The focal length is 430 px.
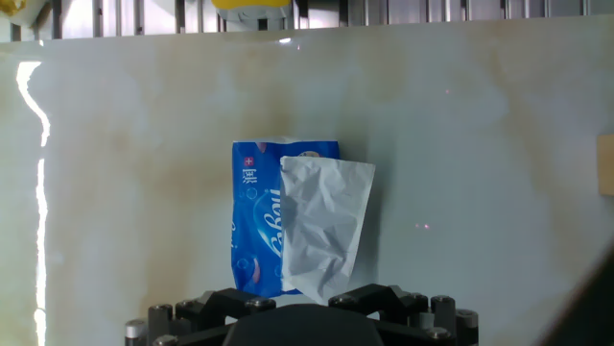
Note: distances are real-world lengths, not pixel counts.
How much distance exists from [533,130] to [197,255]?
0.35m

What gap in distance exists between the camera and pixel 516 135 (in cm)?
43.0

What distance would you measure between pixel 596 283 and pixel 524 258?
77mm

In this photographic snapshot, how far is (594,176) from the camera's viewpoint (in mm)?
432

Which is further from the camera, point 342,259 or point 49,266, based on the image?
point 49,266

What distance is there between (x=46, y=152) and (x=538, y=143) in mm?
481

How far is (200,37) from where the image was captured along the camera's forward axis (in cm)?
42.5

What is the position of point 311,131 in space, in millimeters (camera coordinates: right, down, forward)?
(1, -37, 426)

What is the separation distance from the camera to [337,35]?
0.43m

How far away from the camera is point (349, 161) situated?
386 mm

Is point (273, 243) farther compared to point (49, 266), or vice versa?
point (49, 266)

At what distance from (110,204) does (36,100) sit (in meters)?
0.12

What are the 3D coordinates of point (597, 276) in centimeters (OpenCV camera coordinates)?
(28.5, 10.6, 43.1)

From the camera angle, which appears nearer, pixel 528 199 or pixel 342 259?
pixel 342 259

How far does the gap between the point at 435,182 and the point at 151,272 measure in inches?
11.47

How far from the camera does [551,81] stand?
43.1 centimetres

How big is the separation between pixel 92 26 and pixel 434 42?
13.18 inches

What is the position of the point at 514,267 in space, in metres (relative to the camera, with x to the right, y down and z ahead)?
(0.202, 0.097, 0.429)

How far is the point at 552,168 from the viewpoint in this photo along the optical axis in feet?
1.41

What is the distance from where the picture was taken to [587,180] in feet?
1.42

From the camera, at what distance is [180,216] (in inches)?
16.67
